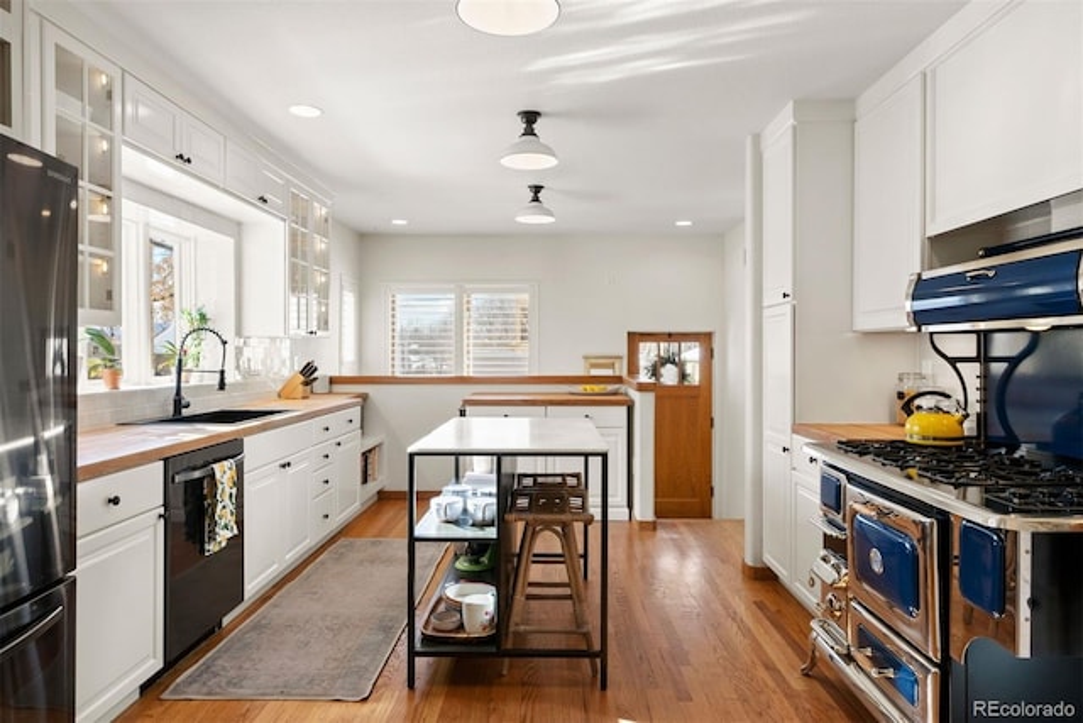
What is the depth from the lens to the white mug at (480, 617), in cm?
259.0
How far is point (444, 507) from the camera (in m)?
2.713
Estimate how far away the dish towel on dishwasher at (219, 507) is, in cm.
285.9
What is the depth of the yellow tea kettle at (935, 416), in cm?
261.7
